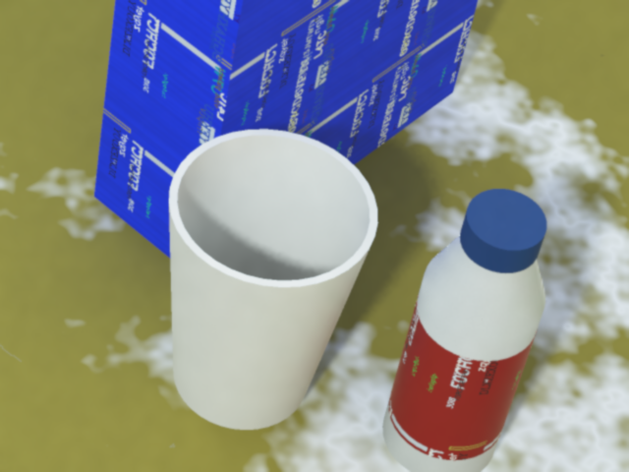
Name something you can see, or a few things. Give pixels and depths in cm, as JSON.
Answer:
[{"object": "cup", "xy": [263, 233], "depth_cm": 91.7}]

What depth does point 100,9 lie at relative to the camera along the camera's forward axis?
1.067 metres

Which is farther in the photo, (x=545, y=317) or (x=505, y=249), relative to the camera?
(x=545, y=317)

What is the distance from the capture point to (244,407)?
905 mm

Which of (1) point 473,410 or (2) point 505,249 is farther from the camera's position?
(1) point 473,410

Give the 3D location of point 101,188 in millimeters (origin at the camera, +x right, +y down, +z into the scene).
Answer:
(-91, -20, 981)

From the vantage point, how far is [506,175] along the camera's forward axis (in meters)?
1.034

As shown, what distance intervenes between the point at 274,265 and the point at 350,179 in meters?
0.067

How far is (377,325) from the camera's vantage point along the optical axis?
0.965 meters

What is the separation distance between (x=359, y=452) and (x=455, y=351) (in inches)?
3.33

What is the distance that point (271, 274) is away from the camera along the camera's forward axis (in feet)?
3.054

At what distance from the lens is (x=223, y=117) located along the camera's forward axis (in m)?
0.892

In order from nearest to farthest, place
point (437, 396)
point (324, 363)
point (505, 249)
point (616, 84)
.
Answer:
1. point (505, 249)
2. point (437, 396)
3. point (324, 363)
4. point (616, 84)

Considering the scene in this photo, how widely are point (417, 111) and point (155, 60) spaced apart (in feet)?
0.583

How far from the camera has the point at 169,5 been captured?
0.879 m

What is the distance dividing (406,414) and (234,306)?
9.4cm

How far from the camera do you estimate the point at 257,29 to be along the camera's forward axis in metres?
0.869

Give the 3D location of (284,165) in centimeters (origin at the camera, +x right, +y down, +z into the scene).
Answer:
(-1.2, -2.7, 89.3)
